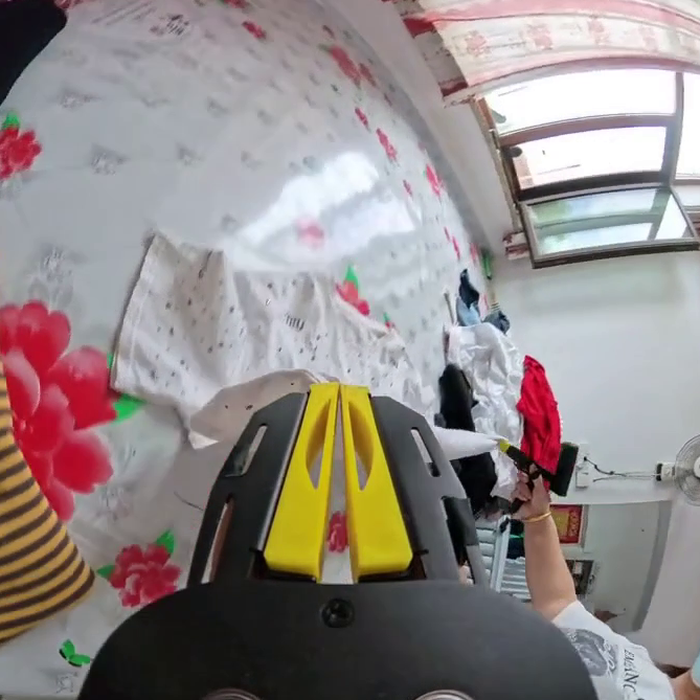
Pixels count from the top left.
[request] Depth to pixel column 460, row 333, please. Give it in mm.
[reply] 1018 millimetres.
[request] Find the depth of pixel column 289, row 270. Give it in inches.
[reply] 16.6 inches.
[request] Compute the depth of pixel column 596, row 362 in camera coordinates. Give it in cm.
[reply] 162.6 centimetres.
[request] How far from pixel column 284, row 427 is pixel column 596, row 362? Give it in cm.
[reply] 231.6 centimetres.
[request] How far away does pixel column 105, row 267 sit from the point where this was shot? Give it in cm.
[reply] 21.5 centimetres.
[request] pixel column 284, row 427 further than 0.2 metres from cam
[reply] No.
